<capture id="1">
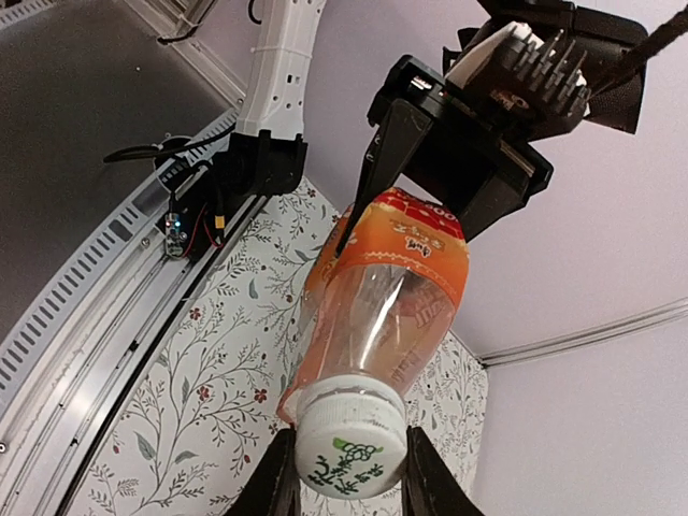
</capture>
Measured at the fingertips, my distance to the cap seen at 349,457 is 1.7 cm.
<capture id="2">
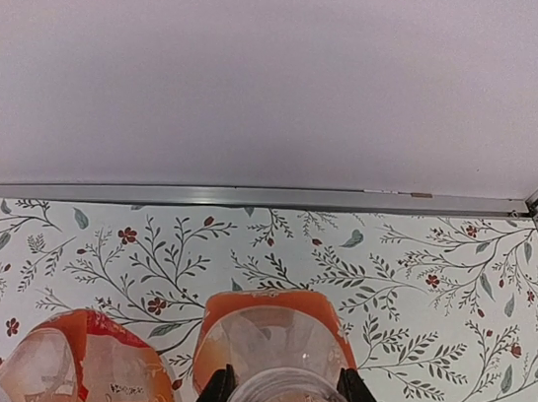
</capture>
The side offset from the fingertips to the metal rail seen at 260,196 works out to 2.1 cm left.
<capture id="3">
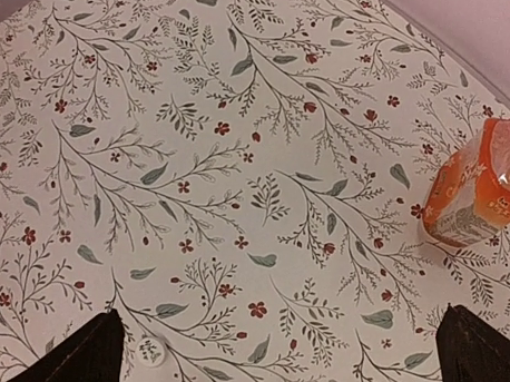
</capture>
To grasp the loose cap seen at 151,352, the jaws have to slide left.
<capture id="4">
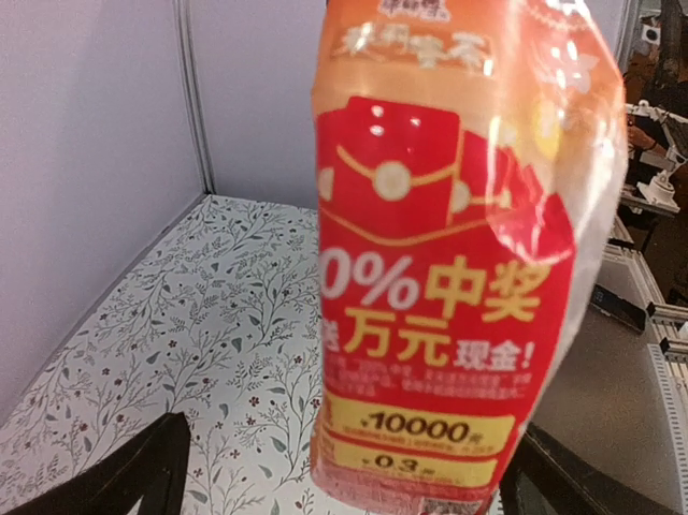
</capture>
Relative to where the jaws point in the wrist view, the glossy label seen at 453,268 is 6.6 cm up.
